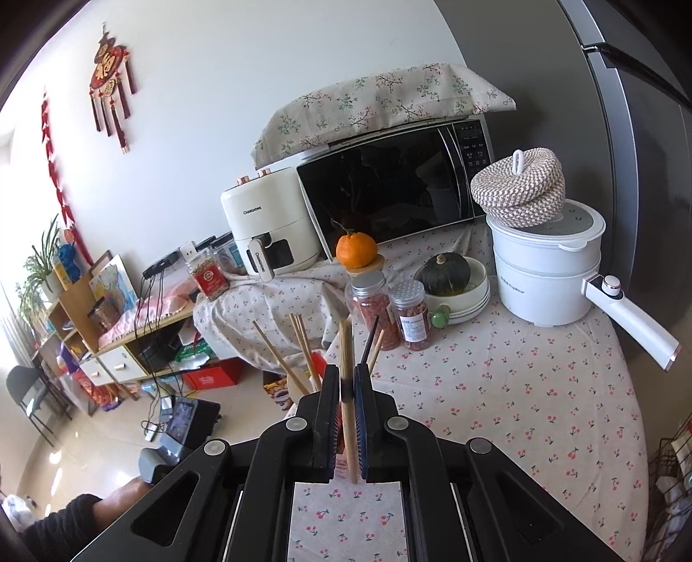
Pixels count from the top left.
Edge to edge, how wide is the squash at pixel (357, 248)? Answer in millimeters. Around 82 millimetres
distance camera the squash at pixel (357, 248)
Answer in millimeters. Around 505 millimetres
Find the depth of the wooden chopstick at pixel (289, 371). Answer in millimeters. Around 308 millimetres
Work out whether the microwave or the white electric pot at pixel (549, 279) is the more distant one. The microwave
